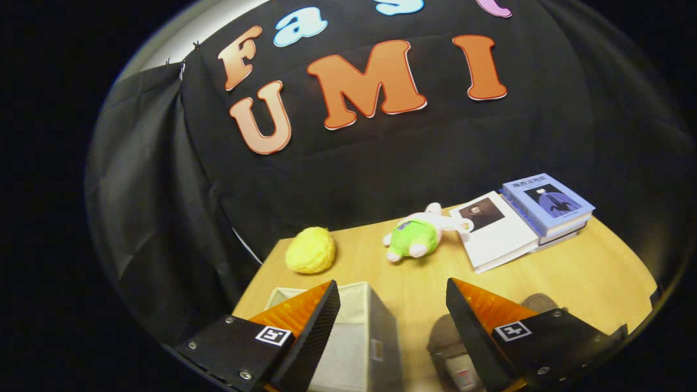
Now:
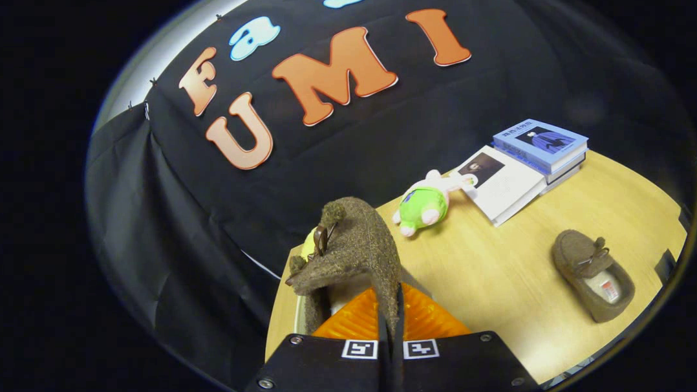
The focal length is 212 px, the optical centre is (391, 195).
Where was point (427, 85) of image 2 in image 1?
[454, 116]
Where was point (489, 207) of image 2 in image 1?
[476, 255]
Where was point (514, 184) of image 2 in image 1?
[507, 238]
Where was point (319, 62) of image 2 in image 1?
[355, 68]
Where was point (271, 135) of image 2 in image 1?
[291, 128]
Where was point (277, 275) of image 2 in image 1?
[259, 260]
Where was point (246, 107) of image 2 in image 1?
[274, 95]
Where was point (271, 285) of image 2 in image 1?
[250, 267]
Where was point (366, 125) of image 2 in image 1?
[384, 142]
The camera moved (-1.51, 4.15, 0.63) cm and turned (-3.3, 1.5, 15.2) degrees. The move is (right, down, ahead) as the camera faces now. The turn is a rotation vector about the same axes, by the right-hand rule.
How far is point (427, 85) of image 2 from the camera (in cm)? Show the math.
Match in image 1: (454, 116)
Lens distortion: too large to triangulate
Depth by eye ≈ 62.1 cm
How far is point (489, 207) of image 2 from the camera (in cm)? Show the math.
Match in image 1: (476, 255)
Lens distortion: too large to triangulate
Depth by eye ≈ 44.1 cm
